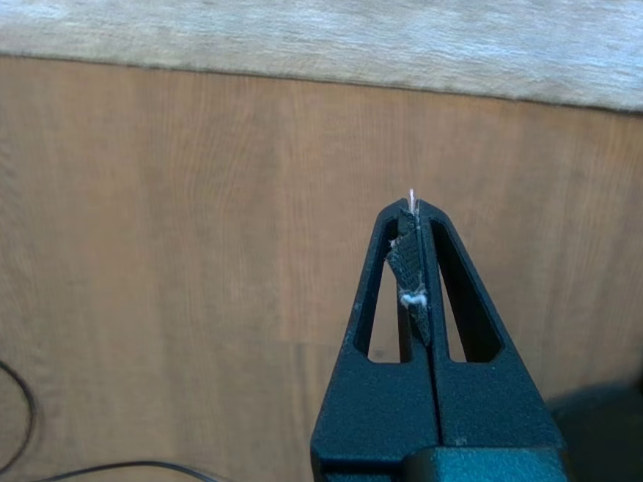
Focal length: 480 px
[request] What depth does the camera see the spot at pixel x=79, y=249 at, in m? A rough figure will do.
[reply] 0.53 metres
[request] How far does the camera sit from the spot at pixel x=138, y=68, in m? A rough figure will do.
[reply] 0.44 metres
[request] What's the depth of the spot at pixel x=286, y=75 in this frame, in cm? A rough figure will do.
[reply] 42 centimetres
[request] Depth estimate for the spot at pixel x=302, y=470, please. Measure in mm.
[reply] 617 millimetres
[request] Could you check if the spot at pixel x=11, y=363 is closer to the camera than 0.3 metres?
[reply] no
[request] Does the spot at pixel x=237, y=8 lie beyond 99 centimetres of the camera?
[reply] no
